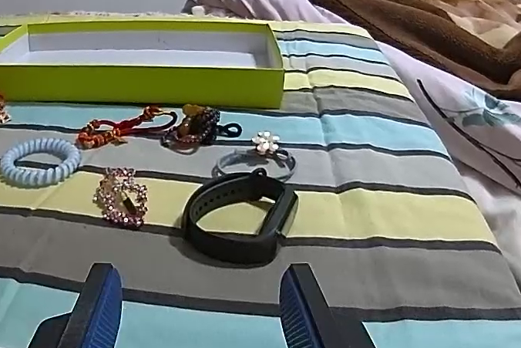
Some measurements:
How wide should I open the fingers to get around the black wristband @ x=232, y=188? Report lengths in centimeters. 5.2
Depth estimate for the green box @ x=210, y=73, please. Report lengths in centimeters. 37.0
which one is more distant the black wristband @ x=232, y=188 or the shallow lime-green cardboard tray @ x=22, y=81 shallow lime-green cardboard tray
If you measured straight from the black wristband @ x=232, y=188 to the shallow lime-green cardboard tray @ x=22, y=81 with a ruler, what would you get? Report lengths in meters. 0.219
